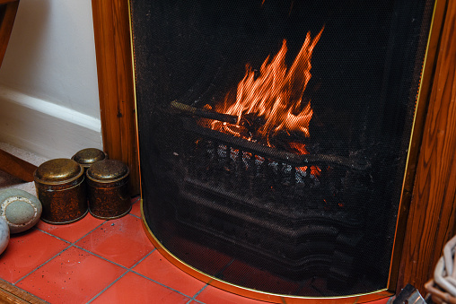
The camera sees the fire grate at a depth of 5.2ft.
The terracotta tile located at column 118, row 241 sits 5.9ft from the camera.
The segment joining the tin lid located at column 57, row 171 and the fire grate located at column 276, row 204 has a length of 1.8ft.
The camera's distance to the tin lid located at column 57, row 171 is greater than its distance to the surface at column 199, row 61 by 0.9ft.
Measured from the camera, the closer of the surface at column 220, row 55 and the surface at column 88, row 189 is the surface at column 220, row 55.
